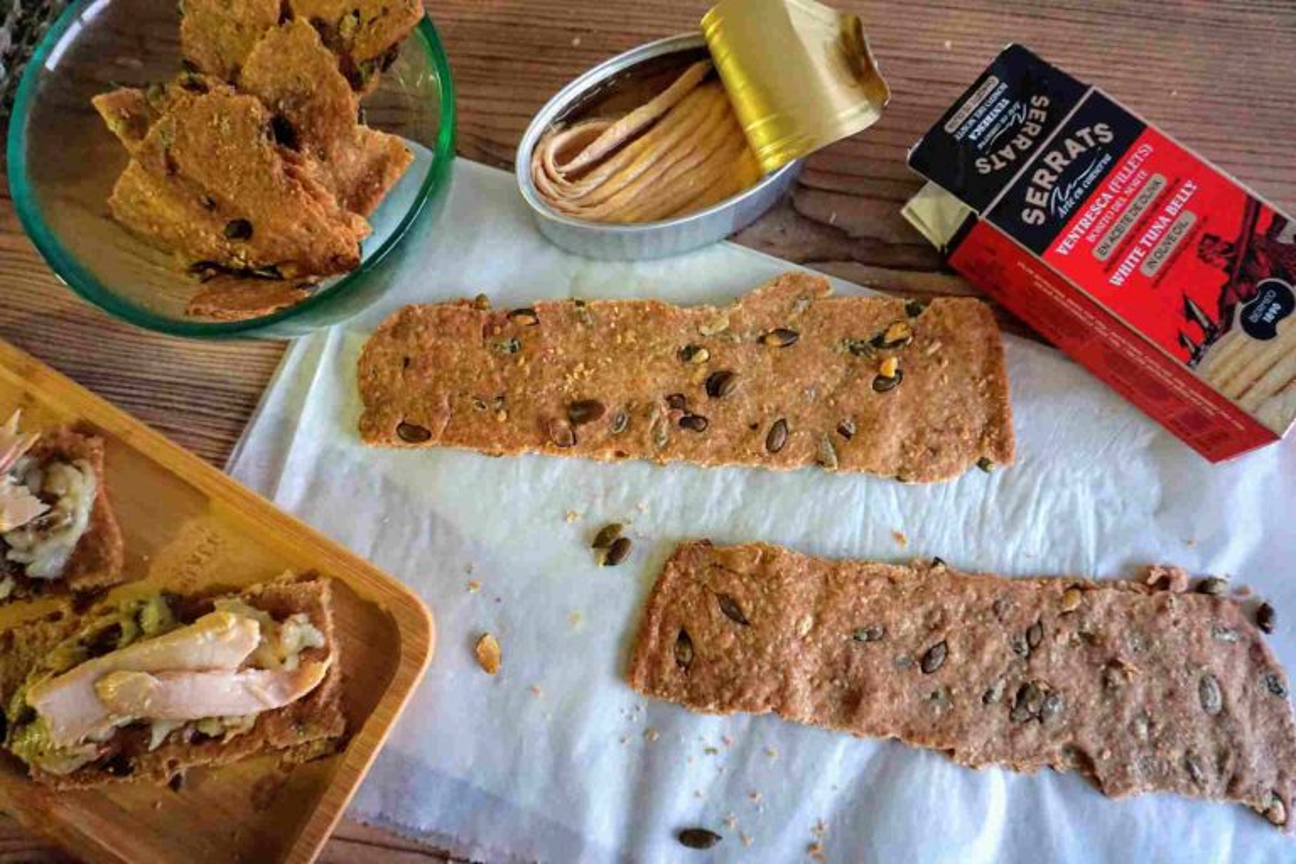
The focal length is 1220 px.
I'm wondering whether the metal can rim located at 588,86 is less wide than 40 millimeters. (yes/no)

No

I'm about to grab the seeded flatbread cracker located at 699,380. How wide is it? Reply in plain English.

The seeded flatbread cracker located at 699,380 measures 56 millimeters across.

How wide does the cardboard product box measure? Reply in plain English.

In reality, the cardboard product box is 77 millimeters wide.

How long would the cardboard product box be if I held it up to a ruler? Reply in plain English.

In the real world, the longest dimension of the cardboard product box is about 149 millimeters.

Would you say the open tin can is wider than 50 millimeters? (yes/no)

Yes

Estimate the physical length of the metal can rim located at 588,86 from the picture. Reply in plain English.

The longest measurement of the metal can rim located at 588,86 is around 99 millimeters.

